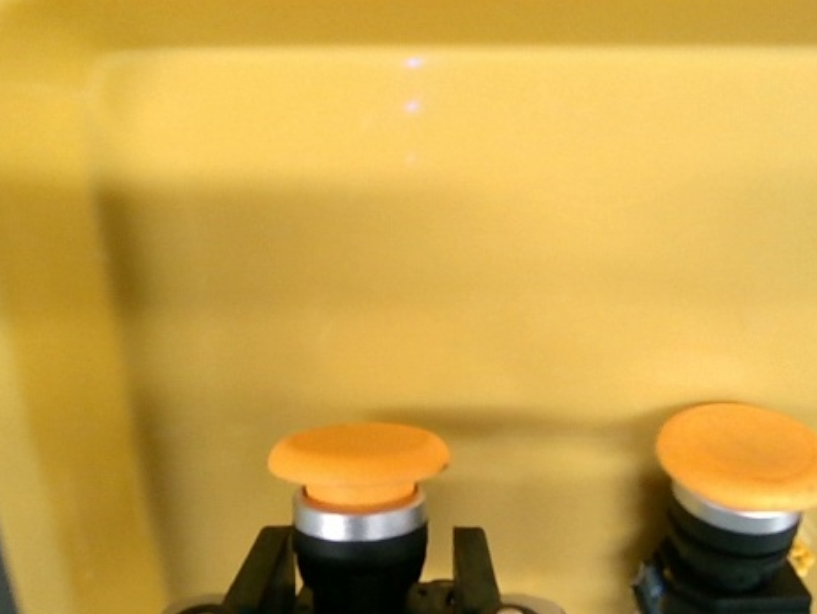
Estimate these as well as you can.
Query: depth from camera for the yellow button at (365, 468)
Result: 14 cm.
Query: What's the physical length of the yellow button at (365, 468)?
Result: 4 cm.
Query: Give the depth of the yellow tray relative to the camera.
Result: 16 cm.
